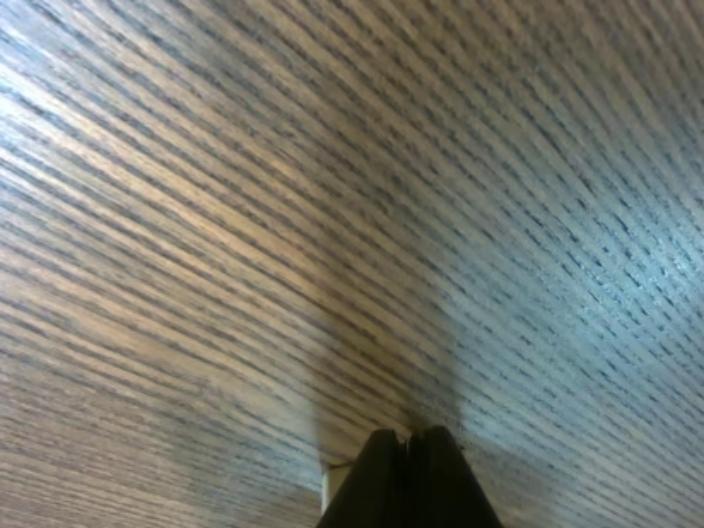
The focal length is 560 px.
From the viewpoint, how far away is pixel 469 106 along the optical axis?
69 mm

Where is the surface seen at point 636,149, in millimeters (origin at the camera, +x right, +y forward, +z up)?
(40, 73, 16)

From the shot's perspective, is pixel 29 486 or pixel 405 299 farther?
pixel 29 486

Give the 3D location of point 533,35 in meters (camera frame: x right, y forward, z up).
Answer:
(0.022, 0.064, 0.027)

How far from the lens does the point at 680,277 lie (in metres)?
0.087

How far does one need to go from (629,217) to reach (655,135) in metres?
0.013

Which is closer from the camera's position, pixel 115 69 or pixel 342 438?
pixel 115 69

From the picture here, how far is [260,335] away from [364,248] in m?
0.023

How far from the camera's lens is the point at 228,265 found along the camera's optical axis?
8.2 centimetres

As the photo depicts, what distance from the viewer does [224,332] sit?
90mm

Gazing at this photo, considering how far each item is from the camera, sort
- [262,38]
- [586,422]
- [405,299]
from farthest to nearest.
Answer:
[586,422] > [405,299] > [262,38]

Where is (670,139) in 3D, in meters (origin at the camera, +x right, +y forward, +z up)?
(0.044, 0.073, 0.017)

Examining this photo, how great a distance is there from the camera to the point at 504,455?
0.113m

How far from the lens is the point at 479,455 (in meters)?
0.113

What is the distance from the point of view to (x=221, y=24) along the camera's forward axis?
0.207 ft

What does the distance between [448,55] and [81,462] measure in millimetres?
95

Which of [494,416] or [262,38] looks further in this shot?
[494,416]

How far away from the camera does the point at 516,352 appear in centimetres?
9.6

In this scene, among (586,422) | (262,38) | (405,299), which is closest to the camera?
(262,38)

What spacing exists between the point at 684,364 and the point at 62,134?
108 mm

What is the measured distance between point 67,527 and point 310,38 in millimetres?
110

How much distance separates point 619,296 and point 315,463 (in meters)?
0.066

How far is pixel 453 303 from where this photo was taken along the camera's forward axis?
88mm
